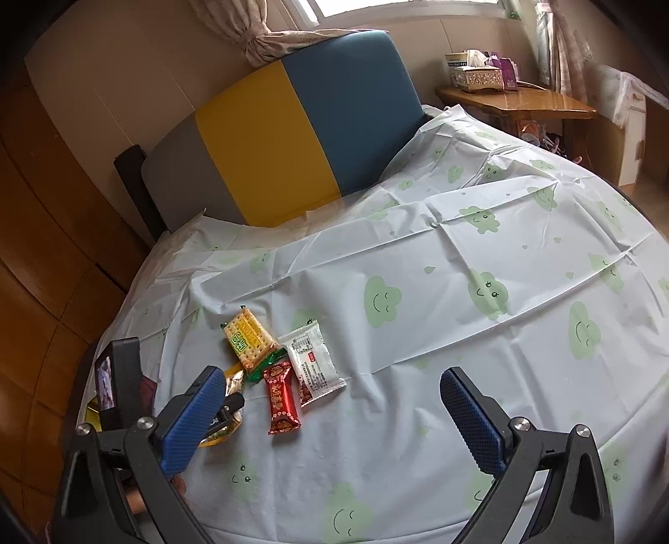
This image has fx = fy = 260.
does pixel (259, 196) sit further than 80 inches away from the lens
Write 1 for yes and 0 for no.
0
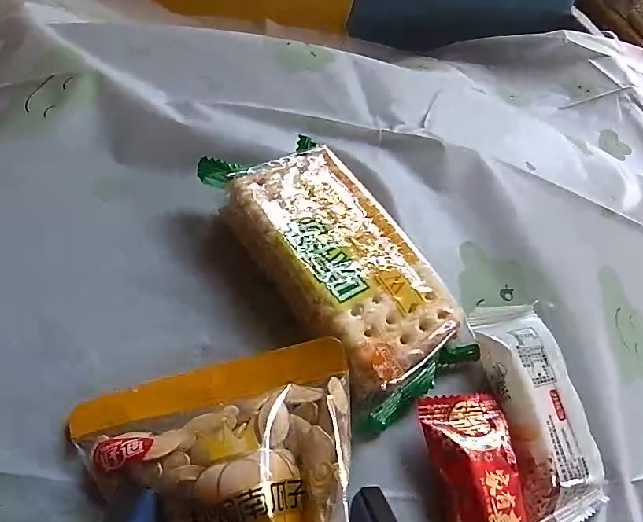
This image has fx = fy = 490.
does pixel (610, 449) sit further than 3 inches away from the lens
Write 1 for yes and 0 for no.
1
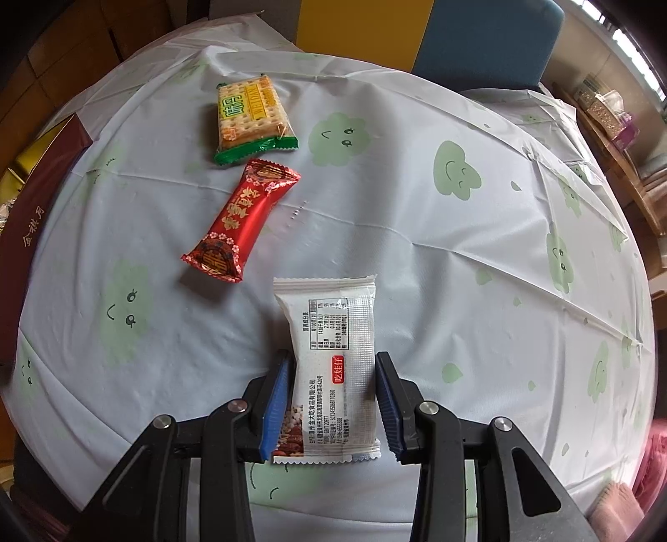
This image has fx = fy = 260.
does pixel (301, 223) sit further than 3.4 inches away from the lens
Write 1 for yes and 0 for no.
1
